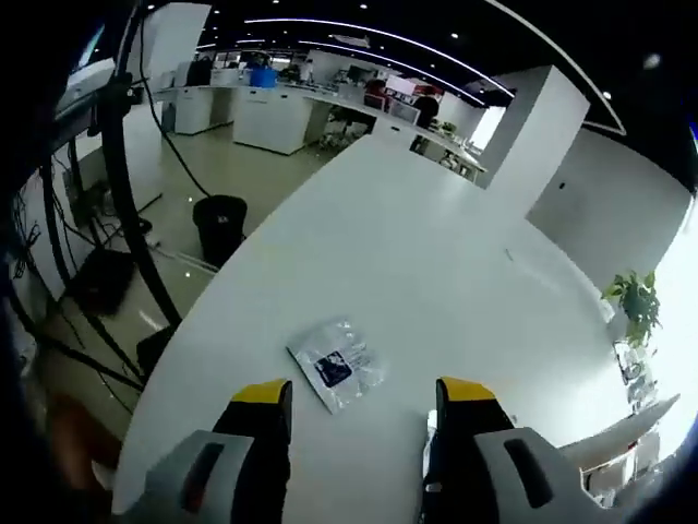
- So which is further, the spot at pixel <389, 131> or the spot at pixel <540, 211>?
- the spot at pixel <540, 211>
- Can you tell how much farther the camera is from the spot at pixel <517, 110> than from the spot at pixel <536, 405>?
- 145.3 cm
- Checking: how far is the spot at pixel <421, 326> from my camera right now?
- 22.2 cm
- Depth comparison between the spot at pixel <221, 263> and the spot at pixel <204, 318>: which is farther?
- the spot at pixel <221, 263>
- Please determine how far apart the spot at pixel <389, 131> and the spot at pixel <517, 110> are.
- 163.0 cm
